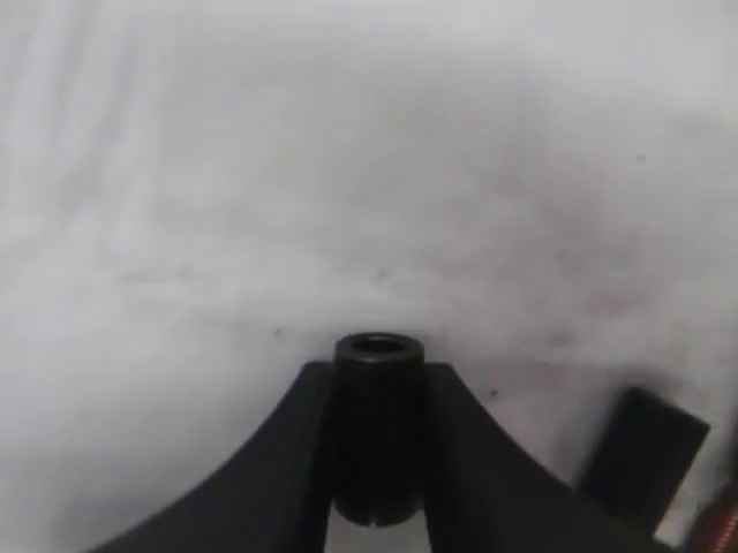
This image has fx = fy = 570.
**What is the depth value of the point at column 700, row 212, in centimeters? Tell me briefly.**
In camera coordinates, the point at column 700, row 212 has a depth of 13.6 cm.

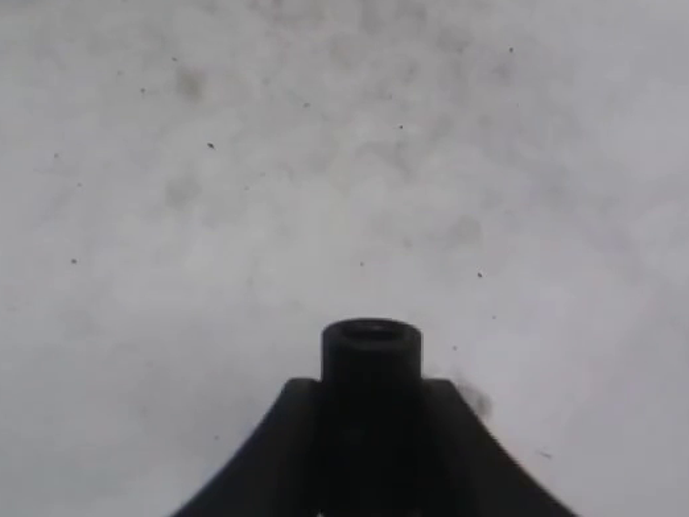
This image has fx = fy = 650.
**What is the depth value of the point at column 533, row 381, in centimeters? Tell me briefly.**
In camera coordinates, the point at column 533, row 381 has a depth of 20.6 cm.

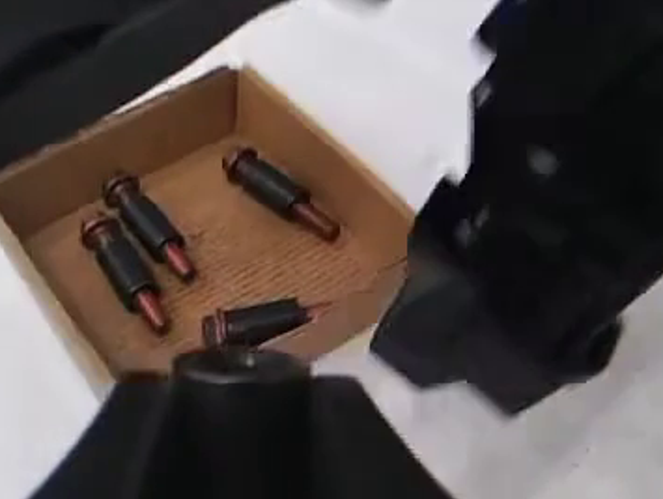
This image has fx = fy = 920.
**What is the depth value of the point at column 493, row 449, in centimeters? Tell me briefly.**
In camera coordinates, the point at column 493, row 449 has a depth of 37.2 cm.

